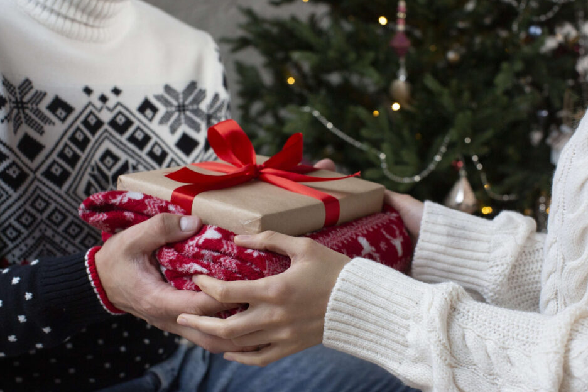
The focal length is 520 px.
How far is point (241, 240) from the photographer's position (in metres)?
0.55

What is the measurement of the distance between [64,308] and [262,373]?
13.0 inches

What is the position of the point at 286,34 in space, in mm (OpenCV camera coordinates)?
(-25, -517, 1667)

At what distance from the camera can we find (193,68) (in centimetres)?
102

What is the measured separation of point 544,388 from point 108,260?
0.50m

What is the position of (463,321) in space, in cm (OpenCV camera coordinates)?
(18, 13, 55)

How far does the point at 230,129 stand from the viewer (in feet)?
2.30

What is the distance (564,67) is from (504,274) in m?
1.16

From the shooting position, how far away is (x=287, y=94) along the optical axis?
1682 millimetres

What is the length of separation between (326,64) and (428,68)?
0.30m

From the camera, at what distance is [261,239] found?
543 millimetres

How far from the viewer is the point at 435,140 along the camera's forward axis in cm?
152

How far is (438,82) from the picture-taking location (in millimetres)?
1442

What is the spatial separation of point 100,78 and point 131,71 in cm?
6

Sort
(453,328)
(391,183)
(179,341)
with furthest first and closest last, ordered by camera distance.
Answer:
1. (391,183)
2. (179,341)
3. (453,328)

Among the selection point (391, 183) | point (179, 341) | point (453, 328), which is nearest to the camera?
point (453, 328)

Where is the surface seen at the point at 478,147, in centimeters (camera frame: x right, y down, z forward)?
(51, -13, 142)

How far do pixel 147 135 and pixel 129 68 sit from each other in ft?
0.41

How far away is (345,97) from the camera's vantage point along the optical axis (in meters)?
1.65

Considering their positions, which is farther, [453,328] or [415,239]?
[415,239]

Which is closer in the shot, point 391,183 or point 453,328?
point 453,328

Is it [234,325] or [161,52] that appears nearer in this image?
[234,325]

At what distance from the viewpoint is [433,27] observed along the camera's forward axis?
1.55 metres
